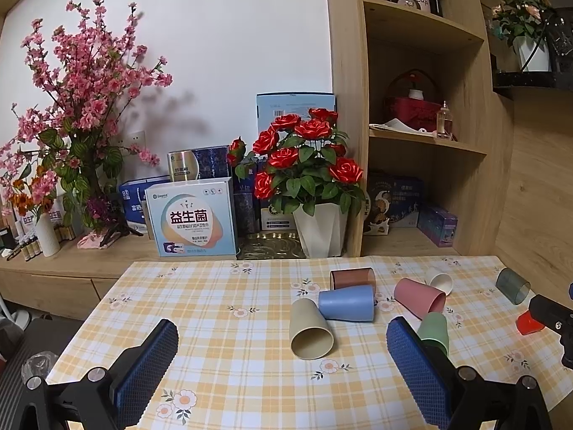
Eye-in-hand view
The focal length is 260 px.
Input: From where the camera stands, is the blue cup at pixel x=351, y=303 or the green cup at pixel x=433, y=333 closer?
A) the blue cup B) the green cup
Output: B)
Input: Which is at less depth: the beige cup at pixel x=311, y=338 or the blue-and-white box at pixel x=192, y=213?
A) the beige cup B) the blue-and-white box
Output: A)
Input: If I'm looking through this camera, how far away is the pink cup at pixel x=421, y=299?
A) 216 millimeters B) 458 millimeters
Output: B)
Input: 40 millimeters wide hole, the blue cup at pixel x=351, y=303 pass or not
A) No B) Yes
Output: A)
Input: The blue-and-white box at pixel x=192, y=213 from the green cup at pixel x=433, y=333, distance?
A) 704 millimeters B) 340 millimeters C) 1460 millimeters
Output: A)
